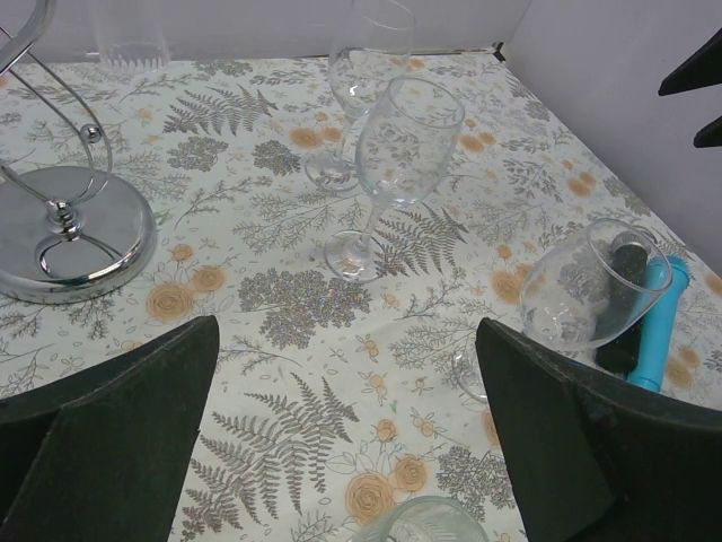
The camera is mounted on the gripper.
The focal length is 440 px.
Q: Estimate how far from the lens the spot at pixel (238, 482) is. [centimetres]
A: 32.6 cm
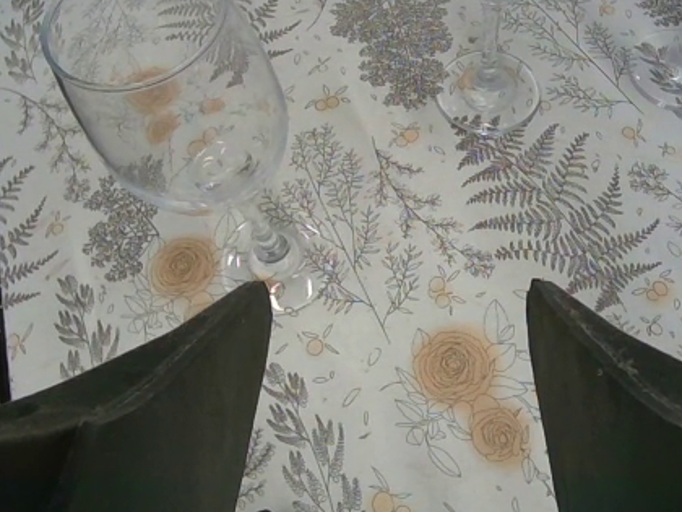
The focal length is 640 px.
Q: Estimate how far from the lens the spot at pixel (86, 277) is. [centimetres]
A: 40.2 cm
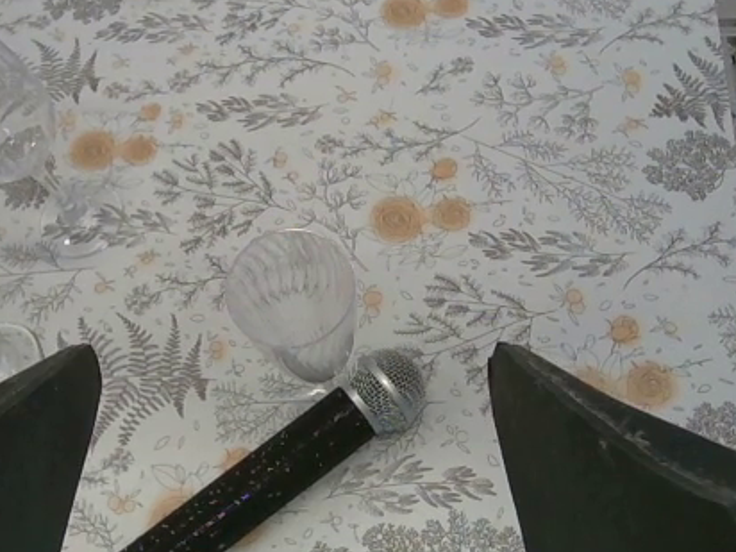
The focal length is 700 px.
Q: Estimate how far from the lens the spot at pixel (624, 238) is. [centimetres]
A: 51.5 cm
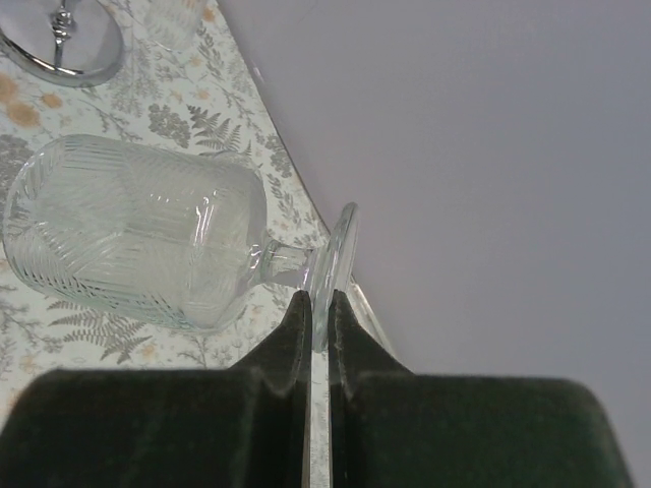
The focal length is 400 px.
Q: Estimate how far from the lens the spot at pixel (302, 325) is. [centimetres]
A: 10.5 cm
